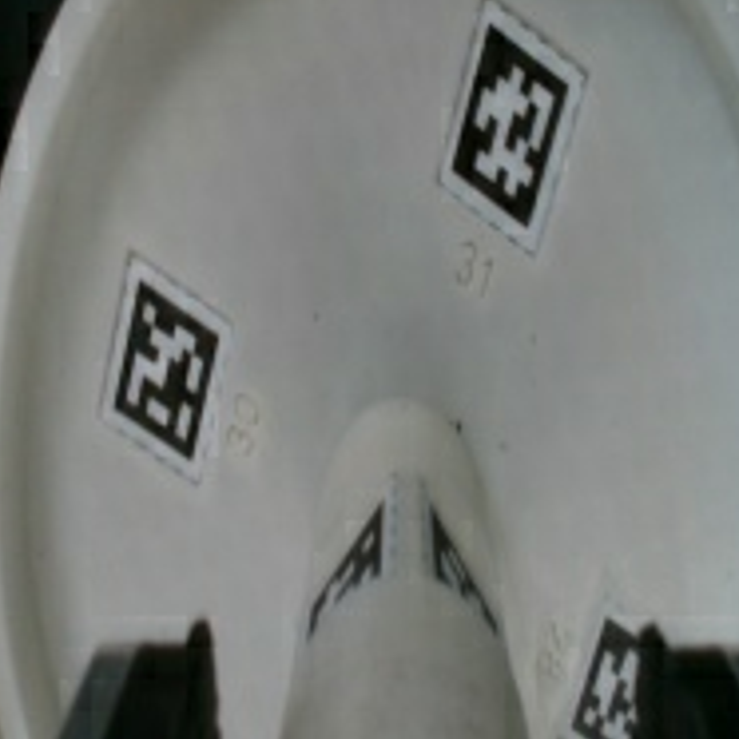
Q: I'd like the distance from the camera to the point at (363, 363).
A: approximately 15.2 centimetres
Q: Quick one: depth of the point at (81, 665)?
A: approximately 16.5 centimetres
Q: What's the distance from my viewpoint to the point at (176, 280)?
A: approximately 15.1 centimetres
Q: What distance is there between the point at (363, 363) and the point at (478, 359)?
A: approximately 2.8 centimetres
